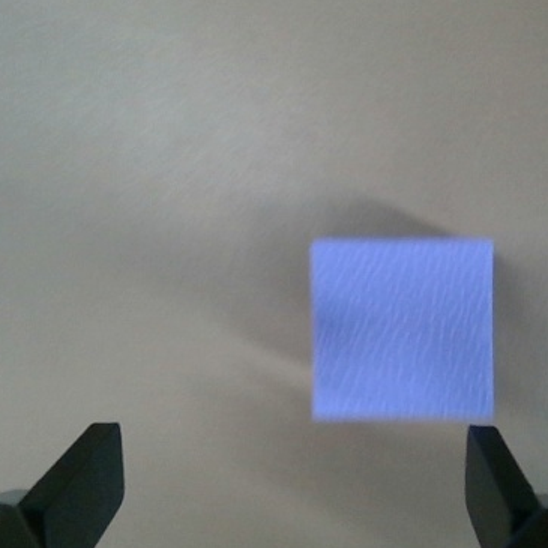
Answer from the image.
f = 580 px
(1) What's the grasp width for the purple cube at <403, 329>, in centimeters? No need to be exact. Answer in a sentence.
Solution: Edge to edge, the purple cube at <403, 329> spans 6 centimeters.
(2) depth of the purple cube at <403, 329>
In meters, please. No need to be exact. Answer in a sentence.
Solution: The z-distance from the camera to the purple cube at <403, 329> is 0.19 meters.
